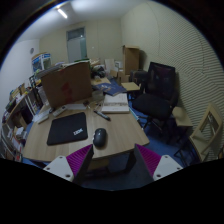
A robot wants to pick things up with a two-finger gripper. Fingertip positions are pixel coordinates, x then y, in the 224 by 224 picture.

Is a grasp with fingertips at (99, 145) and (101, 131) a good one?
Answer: No

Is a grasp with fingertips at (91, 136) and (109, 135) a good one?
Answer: Yes

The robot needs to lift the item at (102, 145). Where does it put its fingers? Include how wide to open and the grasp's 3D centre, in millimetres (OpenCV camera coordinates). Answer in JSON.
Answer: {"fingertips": [[92, 138], [108, 138]], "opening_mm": 75, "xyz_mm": [-54, 123, 389]}

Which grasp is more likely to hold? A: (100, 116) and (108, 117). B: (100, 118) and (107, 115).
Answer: B

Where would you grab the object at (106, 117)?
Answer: [[100, 119], [108, 114]]

